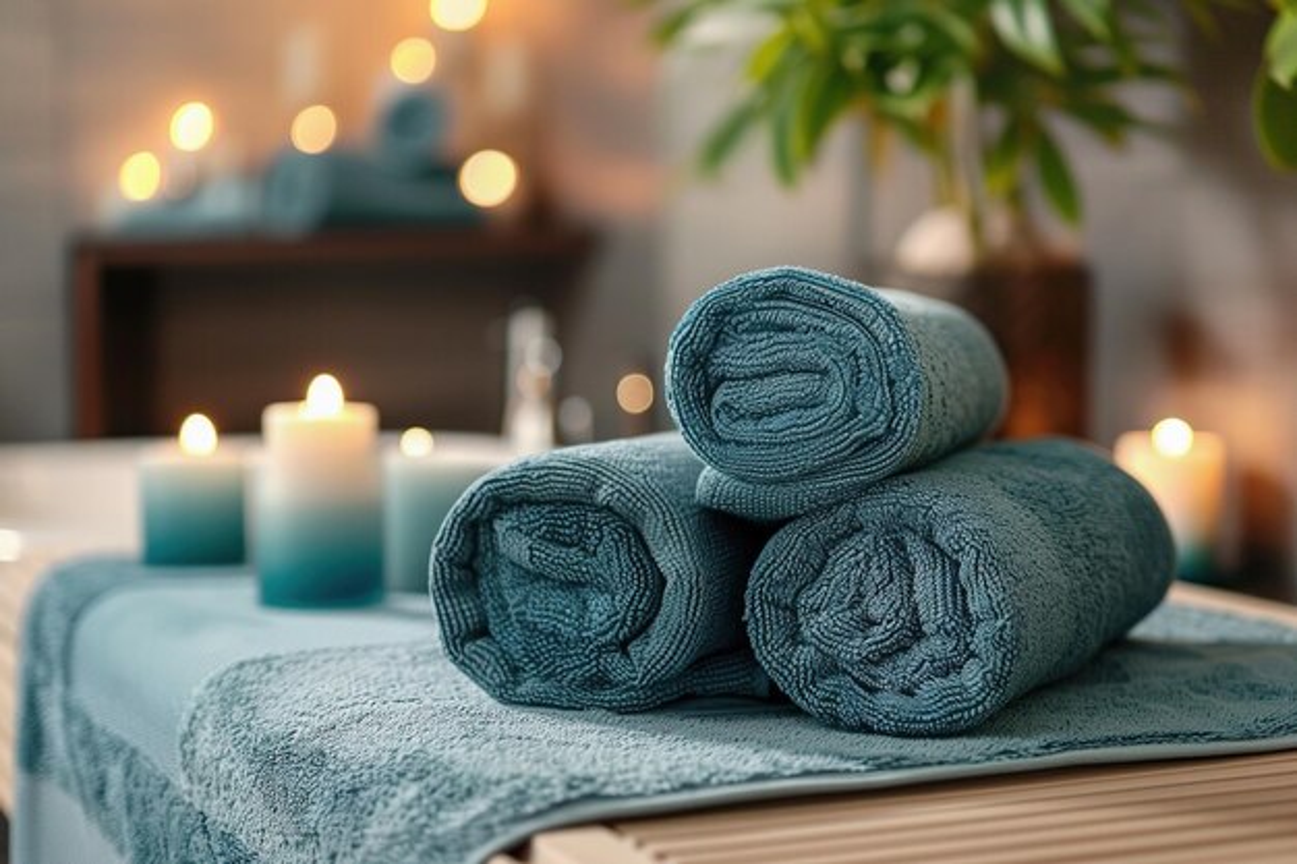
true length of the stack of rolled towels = 0.4 metres.
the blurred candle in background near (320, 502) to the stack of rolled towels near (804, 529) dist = 0.4 metres.
